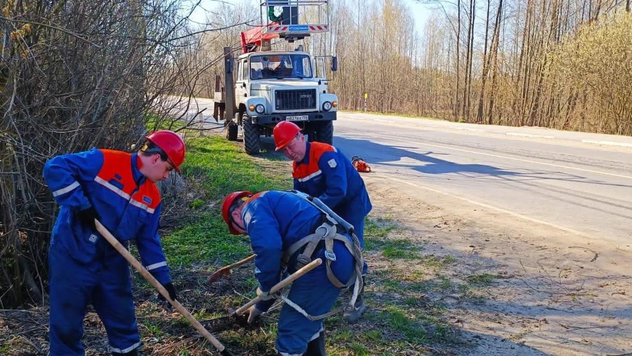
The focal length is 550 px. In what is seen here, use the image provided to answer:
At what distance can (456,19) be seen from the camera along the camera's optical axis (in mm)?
30756

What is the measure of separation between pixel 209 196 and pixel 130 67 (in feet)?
12.5

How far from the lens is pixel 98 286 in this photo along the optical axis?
3291 mm

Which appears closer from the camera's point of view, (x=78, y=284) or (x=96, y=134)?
(x=78, y=284)

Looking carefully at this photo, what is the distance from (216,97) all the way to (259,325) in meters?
16.1

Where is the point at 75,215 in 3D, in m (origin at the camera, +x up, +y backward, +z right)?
(-0.21, -3.05, -1.36)

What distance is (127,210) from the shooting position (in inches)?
128

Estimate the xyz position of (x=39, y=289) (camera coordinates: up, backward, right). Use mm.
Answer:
(-1000, -4802, -2494)

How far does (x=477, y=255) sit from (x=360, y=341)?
259 cm

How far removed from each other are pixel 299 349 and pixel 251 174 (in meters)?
7.51

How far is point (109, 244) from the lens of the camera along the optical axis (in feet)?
10.6

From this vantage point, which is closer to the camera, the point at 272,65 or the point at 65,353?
the point at 65,353

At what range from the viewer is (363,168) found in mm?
11530

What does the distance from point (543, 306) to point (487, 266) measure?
1062 mm

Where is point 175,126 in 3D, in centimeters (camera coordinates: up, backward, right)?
(65, -700, -180)

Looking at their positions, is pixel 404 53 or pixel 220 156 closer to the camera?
pixel 220 156

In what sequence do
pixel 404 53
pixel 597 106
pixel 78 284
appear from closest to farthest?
pixel 78 284
pixel 597 106
pixel 404 53

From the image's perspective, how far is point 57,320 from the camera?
3109mm

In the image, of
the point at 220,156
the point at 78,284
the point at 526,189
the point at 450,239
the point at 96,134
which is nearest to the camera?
the point at 78,284

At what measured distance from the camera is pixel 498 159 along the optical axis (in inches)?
527

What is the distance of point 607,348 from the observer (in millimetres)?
4148

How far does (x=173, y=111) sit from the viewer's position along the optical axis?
7434mm

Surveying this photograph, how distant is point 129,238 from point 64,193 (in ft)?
1.62
